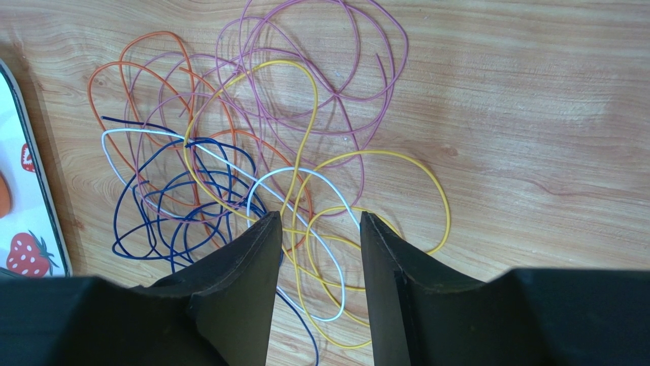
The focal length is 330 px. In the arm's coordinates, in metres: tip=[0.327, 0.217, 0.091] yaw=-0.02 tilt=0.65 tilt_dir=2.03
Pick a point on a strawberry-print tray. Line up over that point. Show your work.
Strawberry-print tray: pixel (32, 247)
Spot straight below the gripper: (358, 173)
Offset right in the picture ≈ -0.392 m
Offset up in the picture ≈ -0.126 m
Picture right, in the arm's axes = (cos(yaw), sin(yaw)) = (cos(-0.02), sin(-0.02)) = (1.000, -0.020)
Picture up, in the arm's axes = (-sin(yaw), cos(yaw)) = (0.020, 1.000)
Move = offset right × picture right + offset up × picture up = -0.392 × (1.000, -0.020) + (-0.126) × (0.020, 1.000) = (-0.395, -0.118) m
New position = tip + move = (0.327, 0.217) + (-0.395, -0.118) = (-0.068, 0.099) m
Length of the move = √((-0.395)² + (-0.118)²) = 0.412 m
Lined up before moving (within 0.02 m)? 0.412 ≥ 0.02, so no
